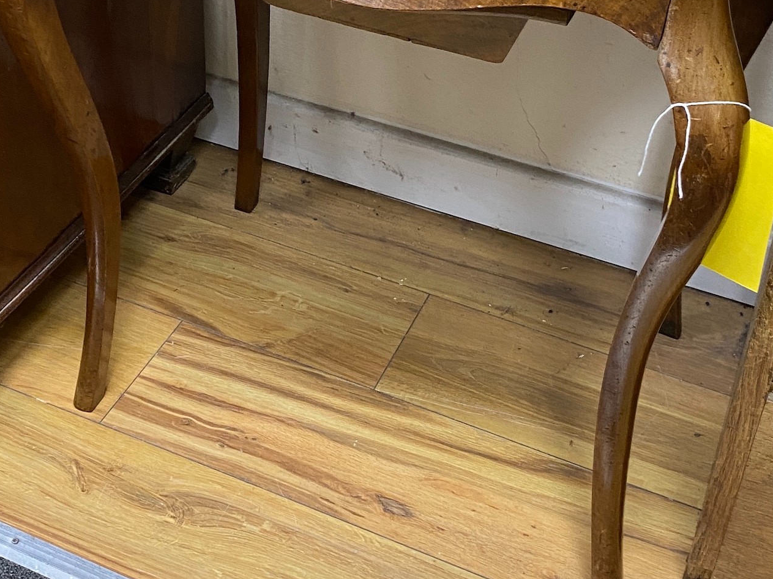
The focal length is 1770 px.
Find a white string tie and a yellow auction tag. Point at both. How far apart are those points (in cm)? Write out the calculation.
White string tie: pixel (687, 132), depth ≈ 114.0 cm
Yellow auction tag: pixel (750, 208), depth ≈ 118.6 cm
Gap across the image ≈ 7.2 cm
Depth gap = 118.6 - 114.0 = 4.6 cm
Distance = √(gap across the image² + depth gap²) = √(7.2² + 4.6²) = 8.5 cm
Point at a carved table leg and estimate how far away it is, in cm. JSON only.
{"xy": [685, 218], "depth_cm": 118.1}
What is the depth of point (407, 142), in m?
1.772
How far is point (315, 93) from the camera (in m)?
1.792
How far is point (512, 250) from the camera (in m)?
1.757
